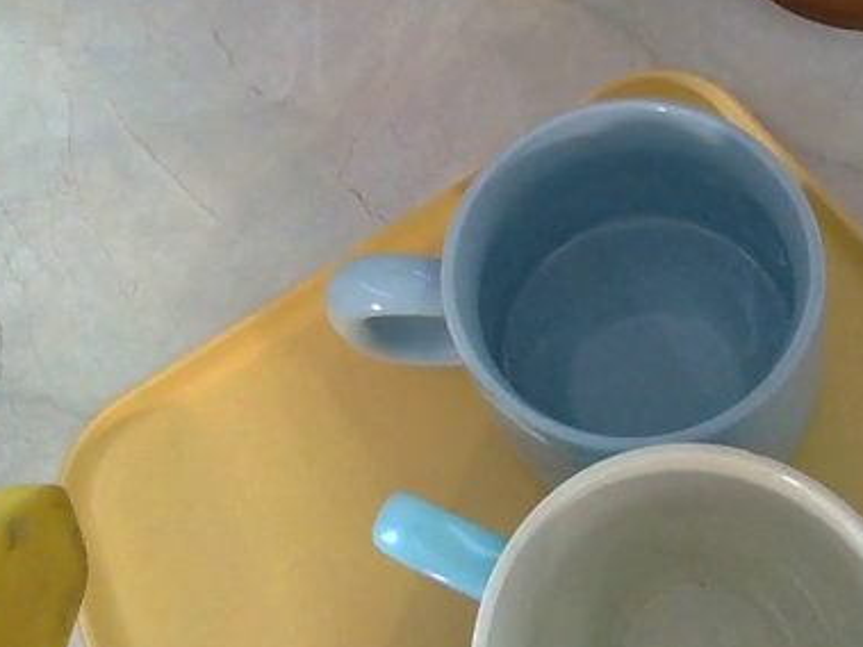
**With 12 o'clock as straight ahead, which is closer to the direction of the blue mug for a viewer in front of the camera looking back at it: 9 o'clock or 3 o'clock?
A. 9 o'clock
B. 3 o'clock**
A

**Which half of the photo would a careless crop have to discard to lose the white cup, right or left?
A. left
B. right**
B

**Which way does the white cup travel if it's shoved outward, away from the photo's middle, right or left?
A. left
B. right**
B

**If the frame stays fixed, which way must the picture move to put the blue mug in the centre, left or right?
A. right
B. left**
B

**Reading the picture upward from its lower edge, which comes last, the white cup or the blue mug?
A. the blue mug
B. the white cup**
A

